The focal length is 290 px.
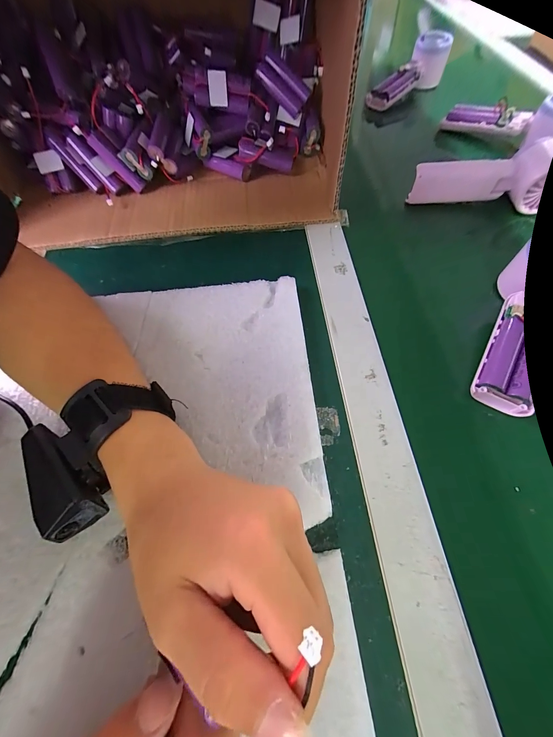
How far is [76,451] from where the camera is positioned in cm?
17.4

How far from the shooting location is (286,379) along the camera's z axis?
23.0 centimetres

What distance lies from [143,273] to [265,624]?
351 millimetres

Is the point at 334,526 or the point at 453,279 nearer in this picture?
the point at 334,526

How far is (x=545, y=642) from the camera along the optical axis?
1.776ft

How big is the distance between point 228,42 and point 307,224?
0.270m

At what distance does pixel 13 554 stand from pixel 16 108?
1.440ft

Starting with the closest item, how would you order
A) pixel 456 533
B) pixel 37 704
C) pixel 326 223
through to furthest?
1. pixel 37 704
2. pixel 326 223
3. pixel 456 533

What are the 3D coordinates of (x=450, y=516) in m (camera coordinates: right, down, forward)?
(0.318, 0.272, 0.526)

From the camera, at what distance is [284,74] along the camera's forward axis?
36.5 centimetres

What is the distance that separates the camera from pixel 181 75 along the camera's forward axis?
0.365 meters

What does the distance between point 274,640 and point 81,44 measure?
53.9cm

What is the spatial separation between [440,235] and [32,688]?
0.545 metres

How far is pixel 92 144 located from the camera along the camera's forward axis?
0.322 m

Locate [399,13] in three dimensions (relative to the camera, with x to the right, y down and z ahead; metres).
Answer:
(0.380, -1.097, 0.889)

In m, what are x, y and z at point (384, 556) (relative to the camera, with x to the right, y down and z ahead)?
(0.069, 0.119, 0.183)

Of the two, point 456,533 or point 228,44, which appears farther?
point 456,533

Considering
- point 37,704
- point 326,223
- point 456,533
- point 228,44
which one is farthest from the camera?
point 456,533

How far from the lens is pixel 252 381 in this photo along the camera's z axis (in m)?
0.232

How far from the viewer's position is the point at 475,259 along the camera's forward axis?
1.300 ft

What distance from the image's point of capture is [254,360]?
0.240 m

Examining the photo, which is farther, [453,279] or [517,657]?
[517,657]

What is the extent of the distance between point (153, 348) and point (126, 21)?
384mm
